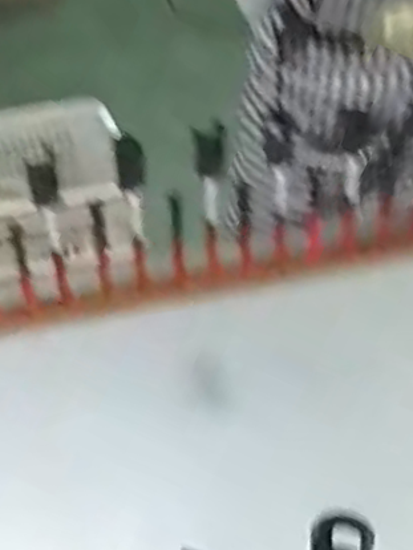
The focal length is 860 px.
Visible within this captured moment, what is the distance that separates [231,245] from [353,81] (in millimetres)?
471

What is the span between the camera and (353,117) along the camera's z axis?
5.232 ft

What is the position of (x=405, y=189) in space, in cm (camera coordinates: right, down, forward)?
(29.3, -12.3, 131.7)

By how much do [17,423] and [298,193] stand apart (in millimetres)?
557

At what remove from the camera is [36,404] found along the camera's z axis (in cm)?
105.9

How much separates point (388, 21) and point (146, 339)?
513 mm

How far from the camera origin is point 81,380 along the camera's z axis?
106.6 centimetres

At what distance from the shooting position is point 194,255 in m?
1.25

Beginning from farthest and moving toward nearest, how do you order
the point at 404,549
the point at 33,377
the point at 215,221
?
the point at 215,221 > the point at 33,377 > the point at 404,549

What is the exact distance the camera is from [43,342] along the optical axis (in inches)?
44.08

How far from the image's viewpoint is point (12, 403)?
1.07m

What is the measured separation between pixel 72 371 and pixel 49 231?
22.6 cm

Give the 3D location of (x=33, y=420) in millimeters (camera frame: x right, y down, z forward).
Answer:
(-215, 180, 1043)

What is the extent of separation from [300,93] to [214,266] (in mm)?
487

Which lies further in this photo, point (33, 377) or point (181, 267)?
point (181, 267)

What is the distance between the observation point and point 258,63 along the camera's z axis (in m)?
1.65

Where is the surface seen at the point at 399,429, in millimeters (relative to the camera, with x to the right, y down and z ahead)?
(227, 183, 1008)

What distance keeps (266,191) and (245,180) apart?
3.4 centimetres

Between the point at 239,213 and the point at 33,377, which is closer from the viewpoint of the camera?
the point at 33,377

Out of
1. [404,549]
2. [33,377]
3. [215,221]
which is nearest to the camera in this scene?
[404,549]

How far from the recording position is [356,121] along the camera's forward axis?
159.5 centimetres

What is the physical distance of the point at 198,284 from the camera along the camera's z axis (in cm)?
126.8
